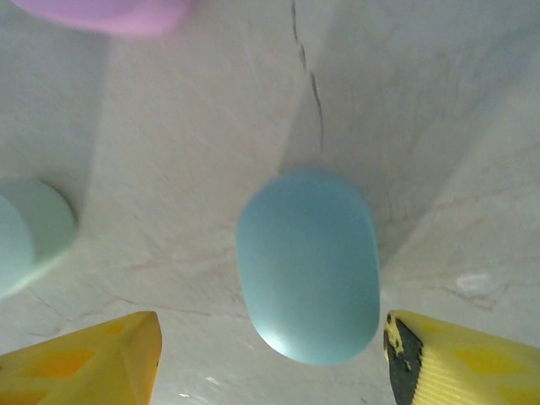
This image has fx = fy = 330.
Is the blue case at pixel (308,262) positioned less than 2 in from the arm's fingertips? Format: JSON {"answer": true}
